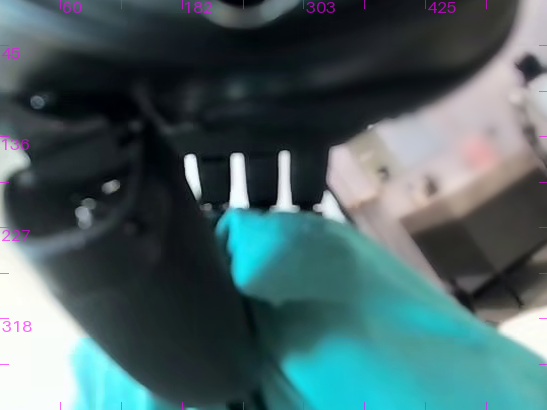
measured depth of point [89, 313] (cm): 6.0
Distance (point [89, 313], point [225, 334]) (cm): 3.4
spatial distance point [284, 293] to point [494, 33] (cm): 7.9
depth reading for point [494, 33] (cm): 5.4
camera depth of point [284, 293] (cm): 9.6
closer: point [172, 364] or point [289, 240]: point [172, 364]
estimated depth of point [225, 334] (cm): 8.1
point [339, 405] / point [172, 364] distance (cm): 4.8
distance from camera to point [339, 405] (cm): 8.7
